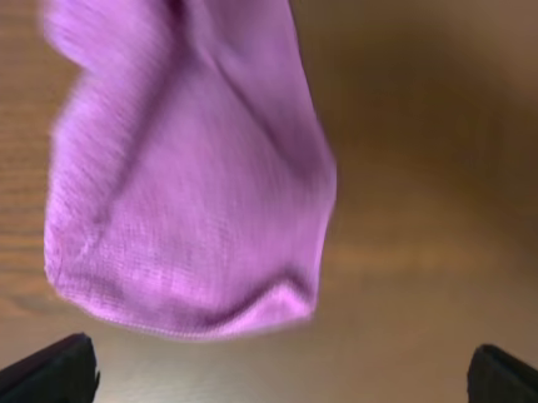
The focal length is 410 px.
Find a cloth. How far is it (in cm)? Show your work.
Position in the image: (165, 233)
Edge pixels: (50, 170), (334, 169)
Size in pixels = sqrt((334 - 50)**2 + (170 - 169)**2) = 284 px
Actual size ~ 17.4 cm
Depth = focal length * actual size / size in pixels = 410 * 17.4 / 284 = 25.1 cm
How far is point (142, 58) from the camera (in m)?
0.248
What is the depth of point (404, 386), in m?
0.246
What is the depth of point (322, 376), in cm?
24.5
